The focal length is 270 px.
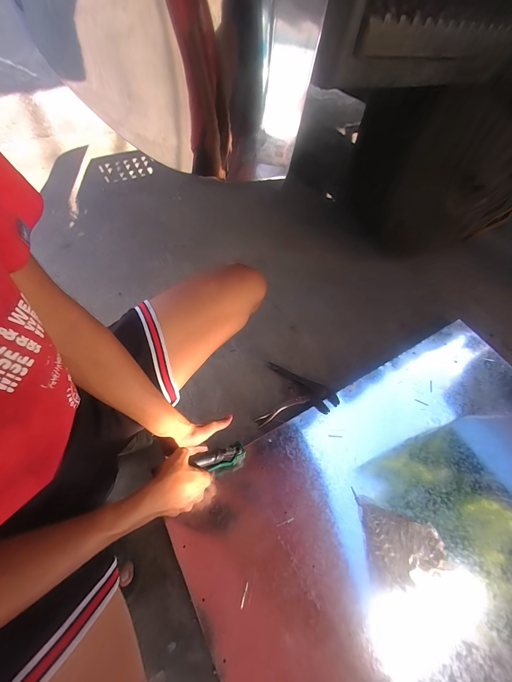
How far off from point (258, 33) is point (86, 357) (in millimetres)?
397

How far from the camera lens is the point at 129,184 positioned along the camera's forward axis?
113.9cm

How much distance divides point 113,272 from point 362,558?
1.03m

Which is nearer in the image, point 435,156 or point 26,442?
point 26,442

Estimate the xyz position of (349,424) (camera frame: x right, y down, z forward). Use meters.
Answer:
(0.233, 0.206, 0.671)

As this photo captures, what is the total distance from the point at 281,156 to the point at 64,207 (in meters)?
0.91

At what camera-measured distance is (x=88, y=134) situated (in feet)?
4.23

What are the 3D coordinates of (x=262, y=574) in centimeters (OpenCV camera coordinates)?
(1.2, 44.4, 51.3)

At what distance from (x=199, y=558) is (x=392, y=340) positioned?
2.434 feet

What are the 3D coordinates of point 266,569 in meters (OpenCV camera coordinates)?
(0.020, 0.437, 0.517)

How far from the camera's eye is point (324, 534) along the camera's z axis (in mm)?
554

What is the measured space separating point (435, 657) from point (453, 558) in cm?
16.0

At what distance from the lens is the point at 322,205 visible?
129.2cm

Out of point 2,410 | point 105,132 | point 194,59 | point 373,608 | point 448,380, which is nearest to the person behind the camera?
point 2,410

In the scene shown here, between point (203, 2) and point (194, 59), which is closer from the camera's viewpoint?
point (203, 2)

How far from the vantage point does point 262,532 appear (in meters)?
0.55

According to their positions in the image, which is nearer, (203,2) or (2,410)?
(2,410)

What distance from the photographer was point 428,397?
0.72 m

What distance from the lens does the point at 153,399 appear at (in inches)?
16.11

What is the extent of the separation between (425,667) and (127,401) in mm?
671

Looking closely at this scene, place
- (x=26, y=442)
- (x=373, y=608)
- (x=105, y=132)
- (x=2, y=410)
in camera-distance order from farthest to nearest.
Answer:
1. (x=105, y=132)
2. (x=373, y=608)
3. (x=26, y=442)
4. (x=2, y=410)

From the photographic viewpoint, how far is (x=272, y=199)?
4.490ft

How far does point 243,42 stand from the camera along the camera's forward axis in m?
0.28
